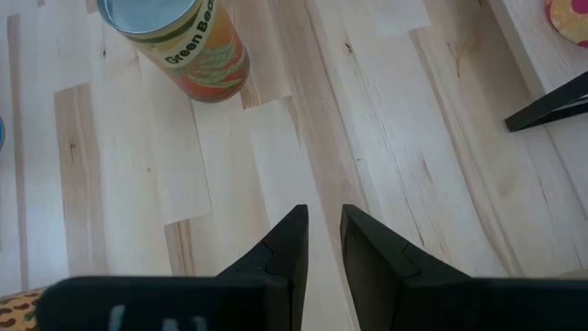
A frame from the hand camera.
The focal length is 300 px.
Who's closer to the camera, the black shelf leg @ <551, 105> or point <301, 74>?

black shelf leg @ <551, 105>

Which is the closer of the two, point <551, 100> or point <33, 51>?

point <551, 100>

Where along the depth axis is point <188, 243>, counting from the camera, in centimetres? Digits only.

24.1

